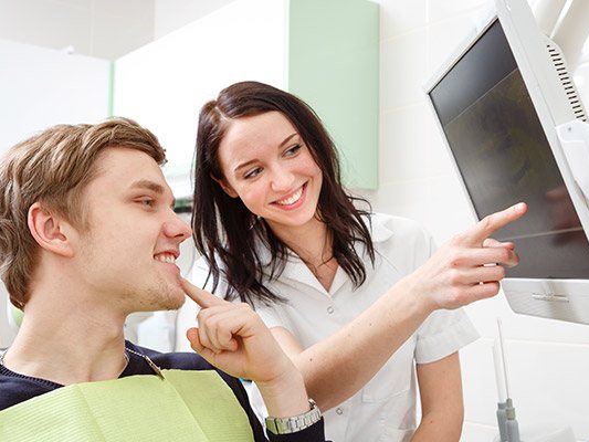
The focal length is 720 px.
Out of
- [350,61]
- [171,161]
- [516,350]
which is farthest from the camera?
[171,161]

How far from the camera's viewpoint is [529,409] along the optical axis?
74.5 inches

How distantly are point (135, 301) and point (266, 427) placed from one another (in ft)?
0.99

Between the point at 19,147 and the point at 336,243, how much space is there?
652 millimetres

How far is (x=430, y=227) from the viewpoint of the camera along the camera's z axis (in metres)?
2.16

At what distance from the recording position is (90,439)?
105 cm

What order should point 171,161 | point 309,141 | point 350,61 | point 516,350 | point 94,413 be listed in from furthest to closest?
1. point 171,161
2. point 350,61
3. point 516,350
4. point 309,141
5. point 94,413

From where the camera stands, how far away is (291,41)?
2.17 metres

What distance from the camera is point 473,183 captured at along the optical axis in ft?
4.05

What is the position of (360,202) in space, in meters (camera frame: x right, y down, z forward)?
(0.19, -0.05, 2.09)

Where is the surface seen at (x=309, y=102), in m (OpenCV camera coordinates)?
(0.05, -0.36, 2.19)

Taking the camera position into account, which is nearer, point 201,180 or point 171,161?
point 201,180

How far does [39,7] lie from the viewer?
11.2 ft

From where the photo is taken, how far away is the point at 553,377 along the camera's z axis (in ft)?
6.05

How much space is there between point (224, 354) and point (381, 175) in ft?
4.15

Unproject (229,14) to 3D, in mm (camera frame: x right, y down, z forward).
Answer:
(-223, -706, 2477)

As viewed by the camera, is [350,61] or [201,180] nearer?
[201,180]

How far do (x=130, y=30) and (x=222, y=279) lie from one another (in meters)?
2.55

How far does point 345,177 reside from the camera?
224 cm

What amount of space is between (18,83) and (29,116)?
132 mm

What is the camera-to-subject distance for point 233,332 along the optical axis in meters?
1.15

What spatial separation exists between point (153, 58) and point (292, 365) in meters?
1.97

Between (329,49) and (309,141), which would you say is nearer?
(309,141)
